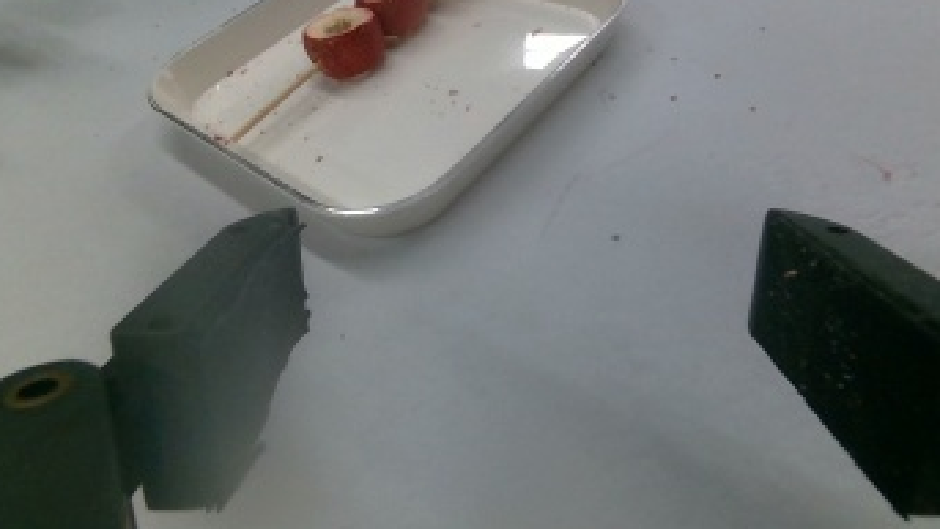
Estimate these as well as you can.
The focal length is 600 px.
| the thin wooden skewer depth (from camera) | 9.6 in |
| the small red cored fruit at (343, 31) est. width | 1.1 in |
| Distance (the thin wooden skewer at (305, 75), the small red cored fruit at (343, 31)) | 1.1 in |
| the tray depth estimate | 8.2 in |
